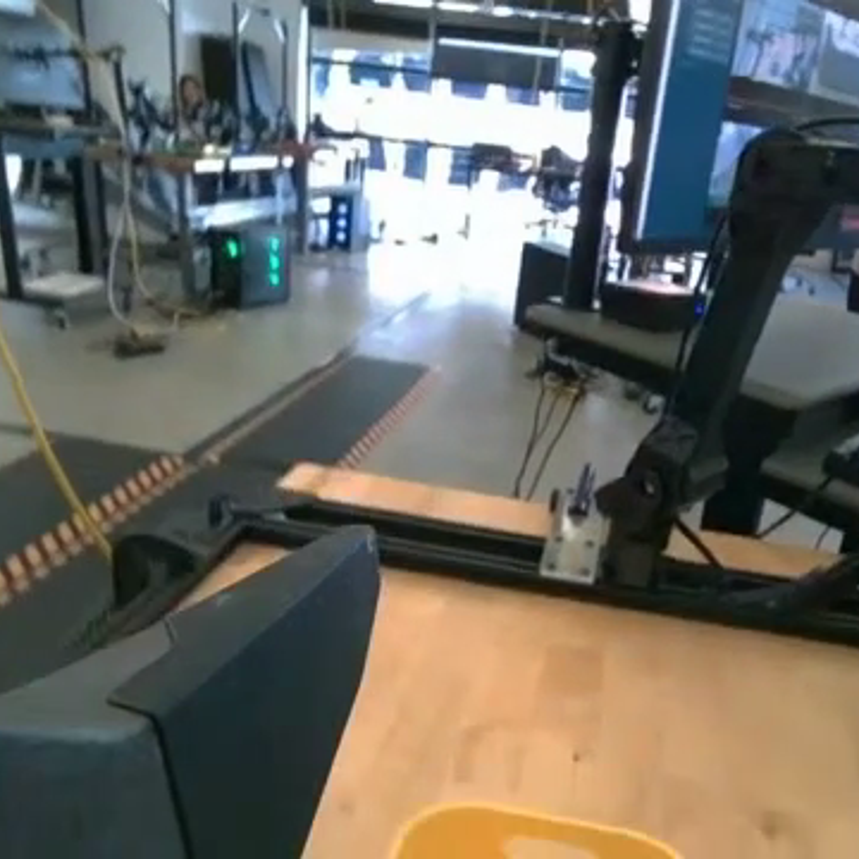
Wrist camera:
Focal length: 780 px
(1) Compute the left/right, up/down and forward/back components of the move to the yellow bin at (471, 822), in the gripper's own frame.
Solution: left: 4.8 centimetres, down: 24.8 centimetres and forward: 19.1 centimetres
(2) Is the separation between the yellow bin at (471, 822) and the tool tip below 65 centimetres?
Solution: yes
